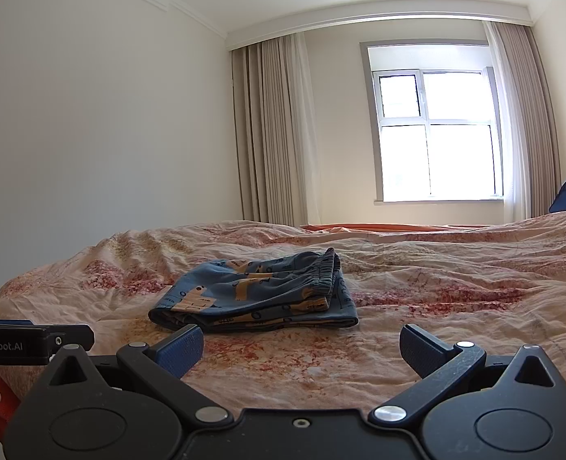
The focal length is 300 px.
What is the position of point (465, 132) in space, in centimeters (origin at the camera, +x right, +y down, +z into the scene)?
(202.5, -114.5, 288.1)

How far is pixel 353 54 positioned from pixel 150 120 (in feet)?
6.543

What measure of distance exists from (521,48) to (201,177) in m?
3.233

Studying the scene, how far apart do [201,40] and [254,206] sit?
1.732 m

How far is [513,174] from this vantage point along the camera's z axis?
211.5 centimetres

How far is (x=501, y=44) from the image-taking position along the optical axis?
1.907 m

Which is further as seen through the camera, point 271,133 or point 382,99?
point 382,99

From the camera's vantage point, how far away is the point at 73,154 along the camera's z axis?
1.337m

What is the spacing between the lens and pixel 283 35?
2.666 m

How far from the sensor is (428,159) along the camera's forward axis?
306.5 centimetres

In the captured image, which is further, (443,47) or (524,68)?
(443,47)

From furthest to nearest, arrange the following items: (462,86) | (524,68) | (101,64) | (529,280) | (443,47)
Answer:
(462,86)
(443,47)
(524,68)
(101,64)
(529,280)

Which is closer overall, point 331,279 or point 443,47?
point 331,279

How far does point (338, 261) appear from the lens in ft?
1.215

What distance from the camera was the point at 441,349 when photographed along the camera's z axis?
0.089m

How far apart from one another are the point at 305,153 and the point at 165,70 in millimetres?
1440

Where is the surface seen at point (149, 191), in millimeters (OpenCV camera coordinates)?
(-893, -269, 1901)

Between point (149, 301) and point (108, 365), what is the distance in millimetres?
359

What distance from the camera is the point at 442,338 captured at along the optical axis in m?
0.238

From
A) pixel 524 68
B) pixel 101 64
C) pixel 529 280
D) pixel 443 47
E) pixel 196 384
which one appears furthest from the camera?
pixel 443 47

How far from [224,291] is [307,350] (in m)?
0.147

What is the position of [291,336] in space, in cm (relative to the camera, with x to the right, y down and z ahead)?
(0.7, 10.2, 28.1)

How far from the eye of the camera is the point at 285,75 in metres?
2.715
